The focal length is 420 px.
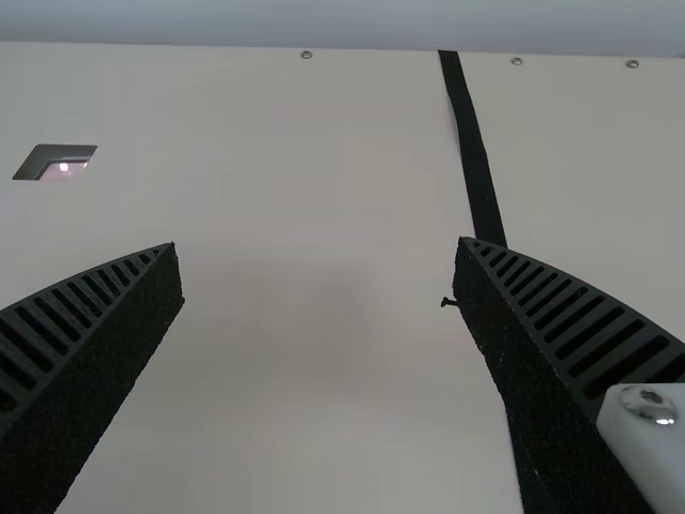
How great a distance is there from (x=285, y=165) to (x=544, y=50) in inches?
15.63

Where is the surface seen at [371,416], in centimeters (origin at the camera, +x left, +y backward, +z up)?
(-1.8, -26.1, -9.9)

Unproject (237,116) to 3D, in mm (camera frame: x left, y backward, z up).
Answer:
(113, -444, 149)

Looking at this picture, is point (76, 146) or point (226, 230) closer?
point (226, 230)

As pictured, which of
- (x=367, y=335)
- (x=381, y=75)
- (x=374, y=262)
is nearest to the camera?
(x=367, y=335)

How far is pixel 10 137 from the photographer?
0.425 metres

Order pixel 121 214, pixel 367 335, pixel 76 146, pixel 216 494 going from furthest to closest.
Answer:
pixel 76 146 → pixel 121 214 → pixel 367 335 → pixel 216 494

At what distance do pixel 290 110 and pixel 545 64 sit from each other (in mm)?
314

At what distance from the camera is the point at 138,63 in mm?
507

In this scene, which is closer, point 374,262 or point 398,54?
point 374,262

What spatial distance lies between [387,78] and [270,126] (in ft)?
0.510

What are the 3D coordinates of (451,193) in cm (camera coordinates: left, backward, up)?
(-9.6, -37.6, 5.7)

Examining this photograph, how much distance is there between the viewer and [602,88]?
1.552 ft

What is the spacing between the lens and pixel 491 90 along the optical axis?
46.8 centimetres

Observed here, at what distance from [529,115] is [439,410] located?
333mm

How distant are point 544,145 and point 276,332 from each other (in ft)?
1.042

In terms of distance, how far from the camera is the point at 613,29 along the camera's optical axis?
52.4 cm

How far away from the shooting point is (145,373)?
279 mm

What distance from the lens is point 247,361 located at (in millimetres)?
283

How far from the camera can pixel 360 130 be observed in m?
0.430

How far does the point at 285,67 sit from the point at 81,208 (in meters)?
0.276

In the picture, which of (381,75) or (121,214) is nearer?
(121,214)

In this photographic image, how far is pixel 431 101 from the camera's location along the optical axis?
45.8 cm
